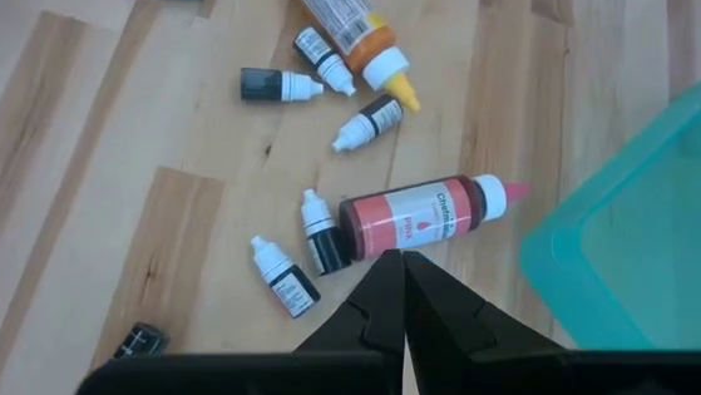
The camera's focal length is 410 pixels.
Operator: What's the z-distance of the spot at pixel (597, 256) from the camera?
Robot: 0.28 m
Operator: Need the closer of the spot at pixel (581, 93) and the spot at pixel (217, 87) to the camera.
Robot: the spot at pixel (217, 87)
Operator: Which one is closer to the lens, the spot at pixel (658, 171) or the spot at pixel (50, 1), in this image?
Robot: the spot at pixel (50, 1)
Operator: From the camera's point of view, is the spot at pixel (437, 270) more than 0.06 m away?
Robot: yes
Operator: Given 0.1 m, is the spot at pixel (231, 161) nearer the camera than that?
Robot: no
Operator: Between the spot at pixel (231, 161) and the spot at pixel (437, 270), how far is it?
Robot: 0.18 m
